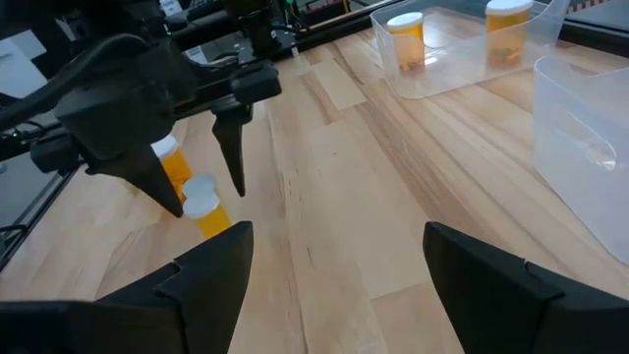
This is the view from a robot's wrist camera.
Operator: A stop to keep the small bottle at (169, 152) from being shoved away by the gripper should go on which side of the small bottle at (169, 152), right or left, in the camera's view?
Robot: Left.
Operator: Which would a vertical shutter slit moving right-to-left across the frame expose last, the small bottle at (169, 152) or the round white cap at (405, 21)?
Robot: The small bottle.
